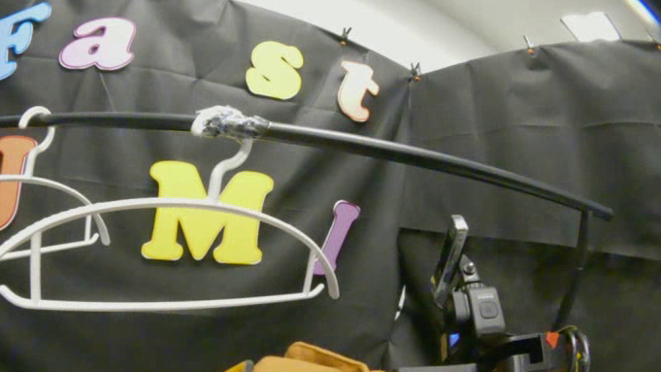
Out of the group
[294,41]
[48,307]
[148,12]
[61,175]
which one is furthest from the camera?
[294,41]

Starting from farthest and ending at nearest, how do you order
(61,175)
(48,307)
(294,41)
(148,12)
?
1. (294,41)
2. (148,12)
3. (61,175)
4. (48,307)

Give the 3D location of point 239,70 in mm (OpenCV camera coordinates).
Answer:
(-241, -385, 813)

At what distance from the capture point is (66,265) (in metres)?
0.504

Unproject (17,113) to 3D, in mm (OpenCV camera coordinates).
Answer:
(-753, -260, 463)

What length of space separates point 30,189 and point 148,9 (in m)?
0.680

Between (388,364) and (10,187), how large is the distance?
1.393m

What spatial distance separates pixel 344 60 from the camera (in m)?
0.994

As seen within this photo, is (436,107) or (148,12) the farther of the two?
(436,107)

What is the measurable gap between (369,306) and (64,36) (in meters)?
1.384

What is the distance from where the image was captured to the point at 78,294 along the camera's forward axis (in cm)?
51.2

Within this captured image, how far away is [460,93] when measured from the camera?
36.99 inches

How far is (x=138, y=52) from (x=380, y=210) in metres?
0.926

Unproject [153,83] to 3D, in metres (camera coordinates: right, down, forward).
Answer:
(-0.440, -0.328, 0.683)

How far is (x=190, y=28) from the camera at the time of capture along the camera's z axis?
0.750 metres

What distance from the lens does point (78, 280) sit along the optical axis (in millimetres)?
517

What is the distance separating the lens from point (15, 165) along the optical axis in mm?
440

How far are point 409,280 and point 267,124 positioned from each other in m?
0.971

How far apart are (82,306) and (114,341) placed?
0.630 meters

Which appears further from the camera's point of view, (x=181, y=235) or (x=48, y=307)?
(x=181, y=235)

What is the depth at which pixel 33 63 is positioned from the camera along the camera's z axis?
48.2 centimetres

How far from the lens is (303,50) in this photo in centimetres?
92.5
